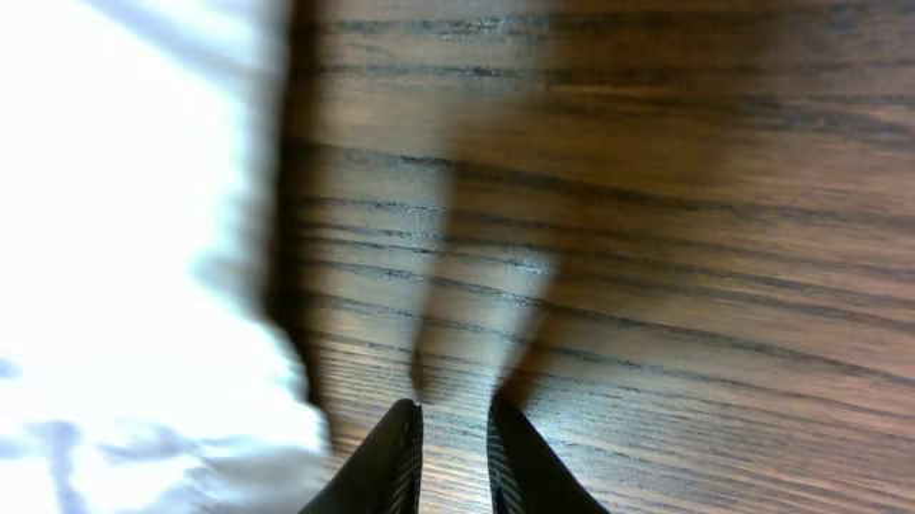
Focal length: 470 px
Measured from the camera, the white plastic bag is 12cm away.
